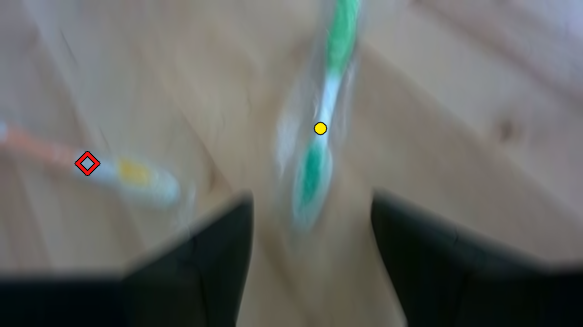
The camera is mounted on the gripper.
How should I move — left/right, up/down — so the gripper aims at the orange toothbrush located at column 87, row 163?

left by 11.5 centimetres, up by 0.2 centimetres

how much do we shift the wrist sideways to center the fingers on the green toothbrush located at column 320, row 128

right by 0.3 centimetres

